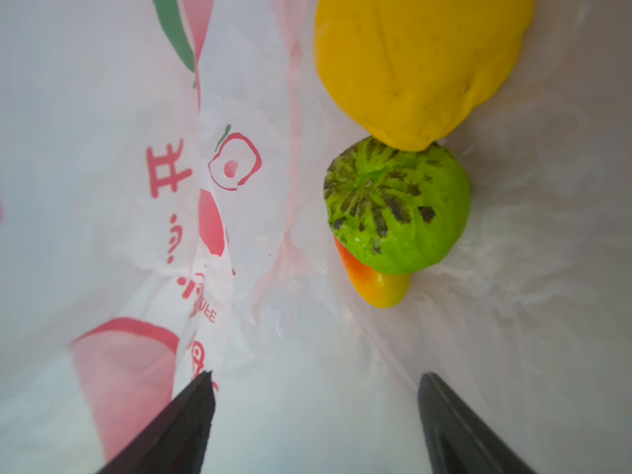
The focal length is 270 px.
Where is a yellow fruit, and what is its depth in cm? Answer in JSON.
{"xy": [414, 59], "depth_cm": 8.6}
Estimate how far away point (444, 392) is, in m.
0.080
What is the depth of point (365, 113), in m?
0.106
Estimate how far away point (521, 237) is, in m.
0.124
